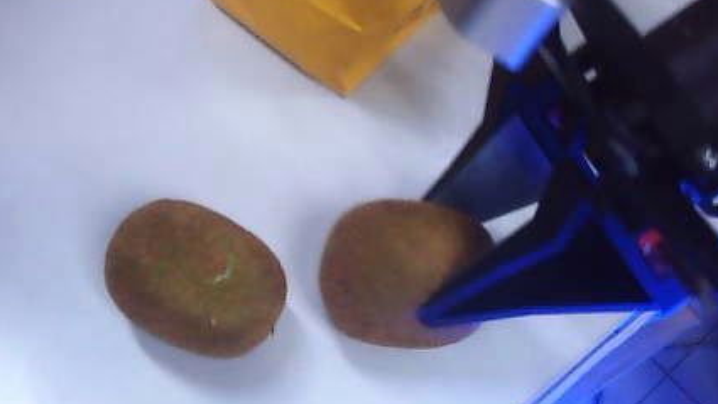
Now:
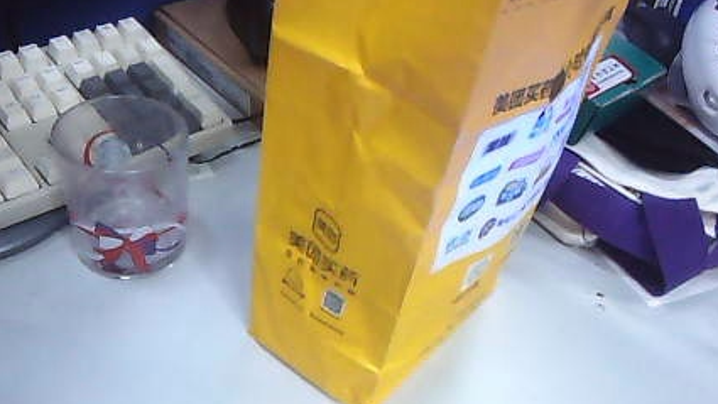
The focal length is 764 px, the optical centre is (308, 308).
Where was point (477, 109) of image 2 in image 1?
out of view
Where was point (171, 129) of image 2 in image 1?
out of view
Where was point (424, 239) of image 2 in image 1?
out of view
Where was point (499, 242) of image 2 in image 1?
out of view
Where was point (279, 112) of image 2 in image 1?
out of view
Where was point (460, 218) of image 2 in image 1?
out of view
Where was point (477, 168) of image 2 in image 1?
out of view
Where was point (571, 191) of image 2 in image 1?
out of view
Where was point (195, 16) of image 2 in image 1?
out of view
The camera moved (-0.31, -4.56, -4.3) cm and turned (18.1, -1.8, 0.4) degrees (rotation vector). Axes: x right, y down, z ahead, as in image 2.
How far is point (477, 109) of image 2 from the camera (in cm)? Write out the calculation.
Same point in image 1: out of view, so can't triangulate
Depth ≈ 28.6 cm
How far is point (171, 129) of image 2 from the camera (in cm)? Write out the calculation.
Same point in image 1: out of view, so can't triangulate
Depth ≈ 48.7 cm
